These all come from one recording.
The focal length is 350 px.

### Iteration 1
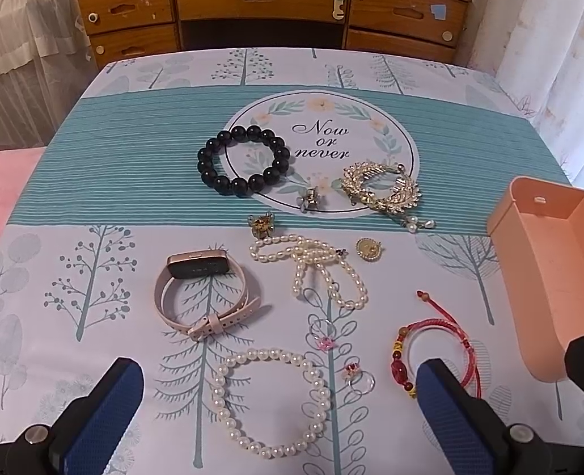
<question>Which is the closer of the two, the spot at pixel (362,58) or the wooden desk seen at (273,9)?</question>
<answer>spot at pixel (362,58)</answer>
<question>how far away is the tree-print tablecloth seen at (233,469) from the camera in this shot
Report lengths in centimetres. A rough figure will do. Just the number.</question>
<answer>18</answer>
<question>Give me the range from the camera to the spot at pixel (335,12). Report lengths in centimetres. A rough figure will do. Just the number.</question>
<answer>95</answer>

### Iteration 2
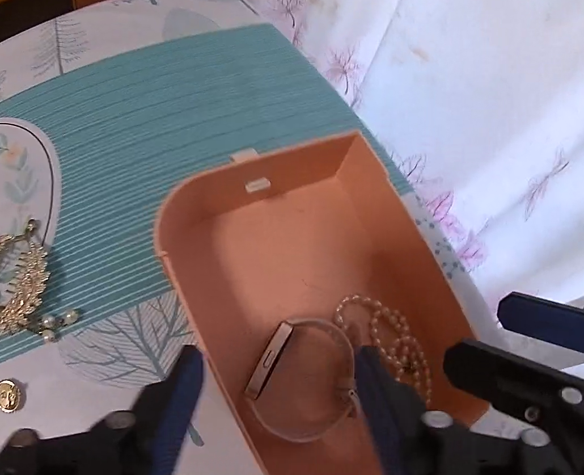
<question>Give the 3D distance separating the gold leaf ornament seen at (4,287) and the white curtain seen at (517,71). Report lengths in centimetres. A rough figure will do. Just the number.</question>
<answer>46</answer>
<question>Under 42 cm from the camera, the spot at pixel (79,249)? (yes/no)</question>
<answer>Yes</answer>
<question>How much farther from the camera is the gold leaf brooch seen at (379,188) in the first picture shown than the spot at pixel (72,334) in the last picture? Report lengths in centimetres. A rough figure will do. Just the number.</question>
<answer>17</answer>

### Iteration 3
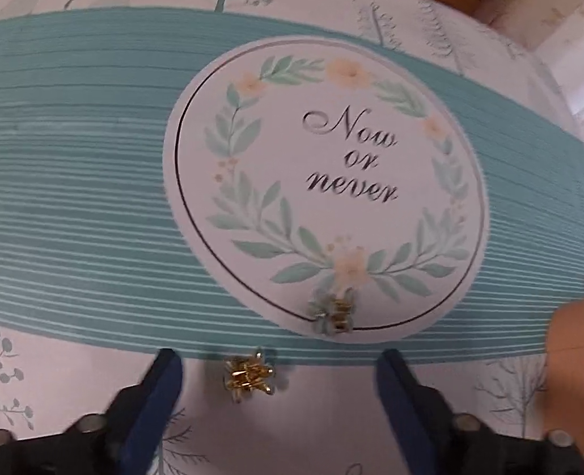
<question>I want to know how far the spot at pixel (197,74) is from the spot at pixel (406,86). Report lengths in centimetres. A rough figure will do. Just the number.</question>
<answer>16</answer>

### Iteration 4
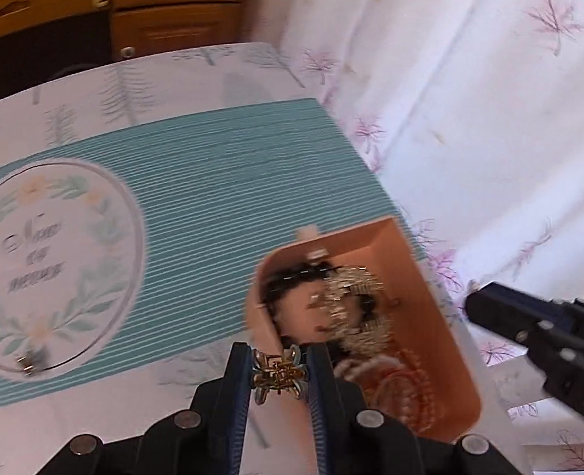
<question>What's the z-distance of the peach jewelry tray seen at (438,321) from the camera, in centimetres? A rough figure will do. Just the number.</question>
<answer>27</answer>
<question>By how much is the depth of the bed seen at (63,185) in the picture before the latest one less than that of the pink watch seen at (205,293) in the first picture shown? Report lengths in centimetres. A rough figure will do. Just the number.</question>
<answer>10</answer>

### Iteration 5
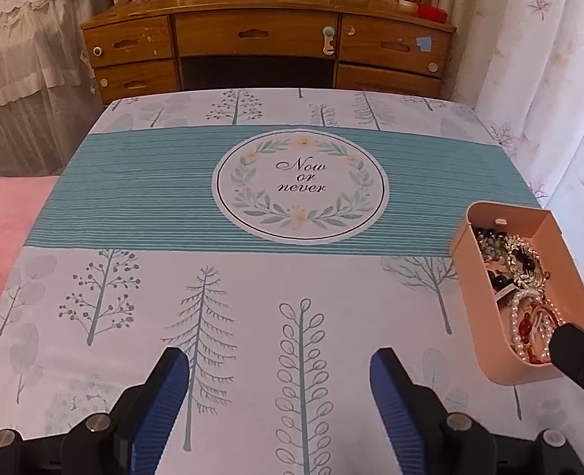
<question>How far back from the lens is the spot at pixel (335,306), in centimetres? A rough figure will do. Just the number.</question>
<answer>32</answer>
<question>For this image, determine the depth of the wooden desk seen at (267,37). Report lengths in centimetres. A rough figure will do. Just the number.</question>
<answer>104</answer>
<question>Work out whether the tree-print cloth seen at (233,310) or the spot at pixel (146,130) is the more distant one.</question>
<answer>spot at pixel (146,130)</answer>
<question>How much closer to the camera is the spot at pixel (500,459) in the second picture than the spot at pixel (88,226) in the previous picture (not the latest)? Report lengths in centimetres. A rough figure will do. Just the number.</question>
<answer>22</answer>
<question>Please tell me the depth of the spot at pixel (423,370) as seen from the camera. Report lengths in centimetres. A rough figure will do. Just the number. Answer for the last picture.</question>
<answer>27</answer>
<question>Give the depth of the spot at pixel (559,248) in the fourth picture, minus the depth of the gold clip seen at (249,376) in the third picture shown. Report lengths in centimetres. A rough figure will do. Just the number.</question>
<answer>19</answer>
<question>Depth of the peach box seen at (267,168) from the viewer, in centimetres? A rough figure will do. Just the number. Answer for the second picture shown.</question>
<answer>21</answer>
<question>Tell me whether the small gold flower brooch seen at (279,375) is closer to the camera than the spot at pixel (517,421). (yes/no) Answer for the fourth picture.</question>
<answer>Yes</answer>
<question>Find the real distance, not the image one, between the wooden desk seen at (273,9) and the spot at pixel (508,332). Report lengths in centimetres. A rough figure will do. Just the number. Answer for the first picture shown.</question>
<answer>110</answer>
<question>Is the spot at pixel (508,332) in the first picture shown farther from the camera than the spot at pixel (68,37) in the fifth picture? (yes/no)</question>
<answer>No</answer>
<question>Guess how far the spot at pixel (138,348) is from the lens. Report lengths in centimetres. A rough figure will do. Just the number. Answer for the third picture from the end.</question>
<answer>15</answer>
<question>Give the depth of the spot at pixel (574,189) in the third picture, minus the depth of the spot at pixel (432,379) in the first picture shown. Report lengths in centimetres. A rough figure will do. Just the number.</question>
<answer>18</answer>
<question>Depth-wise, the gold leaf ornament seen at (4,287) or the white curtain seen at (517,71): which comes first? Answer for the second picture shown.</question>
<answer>gold leaf ornament</answer>
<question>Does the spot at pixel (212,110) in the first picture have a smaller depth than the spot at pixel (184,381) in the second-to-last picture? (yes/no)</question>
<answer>No</answer>
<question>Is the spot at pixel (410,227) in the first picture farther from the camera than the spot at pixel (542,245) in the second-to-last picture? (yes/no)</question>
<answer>No</answer>
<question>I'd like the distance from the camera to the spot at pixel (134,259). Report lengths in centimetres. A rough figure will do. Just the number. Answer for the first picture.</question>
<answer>28</answer>
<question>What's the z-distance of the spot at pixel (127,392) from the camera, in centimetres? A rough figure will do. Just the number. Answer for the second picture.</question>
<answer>16</answer>
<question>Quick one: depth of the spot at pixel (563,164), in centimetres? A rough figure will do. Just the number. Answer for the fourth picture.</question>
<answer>30</answer>
